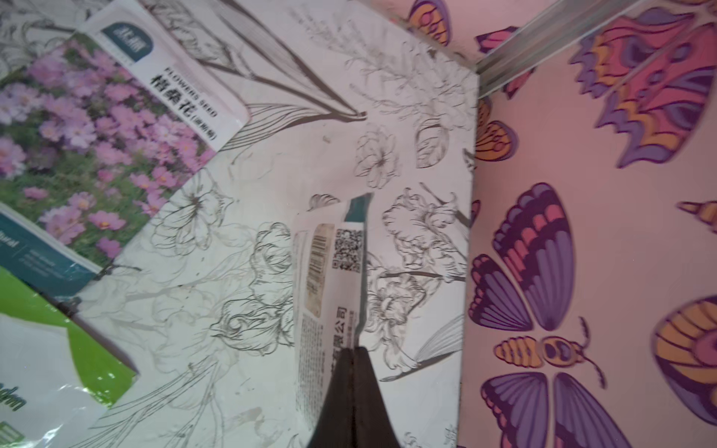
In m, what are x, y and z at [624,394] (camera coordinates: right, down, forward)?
(0.217, 0.129, 0.200)

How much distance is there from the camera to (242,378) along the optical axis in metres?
0.197

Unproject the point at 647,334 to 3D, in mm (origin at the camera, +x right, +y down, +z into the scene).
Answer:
(232, 83, 197)

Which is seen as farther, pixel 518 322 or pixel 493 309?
pixel 493 309

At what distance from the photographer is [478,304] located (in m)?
0.336

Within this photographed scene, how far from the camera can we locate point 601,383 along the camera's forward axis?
8.42 inches

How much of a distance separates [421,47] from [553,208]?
0.768 feet

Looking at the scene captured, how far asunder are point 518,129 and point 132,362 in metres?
0.455

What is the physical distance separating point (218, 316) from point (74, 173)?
5.06 inches

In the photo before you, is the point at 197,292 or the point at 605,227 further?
the point at 605,227

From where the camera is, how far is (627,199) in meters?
0.227

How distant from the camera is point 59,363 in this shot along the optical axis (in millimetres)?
155

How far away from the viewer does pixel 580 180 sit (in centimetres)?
26.2

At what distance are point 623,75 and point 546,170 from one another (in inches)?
3.93

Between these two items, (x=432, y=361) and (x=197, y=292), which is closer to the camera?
(x=197, y=292)

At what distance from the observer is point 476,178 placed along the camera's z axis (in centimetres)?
38.2

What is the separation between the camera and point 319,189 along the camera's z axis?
9.36 inches

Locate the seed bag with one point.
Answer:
(329,294)
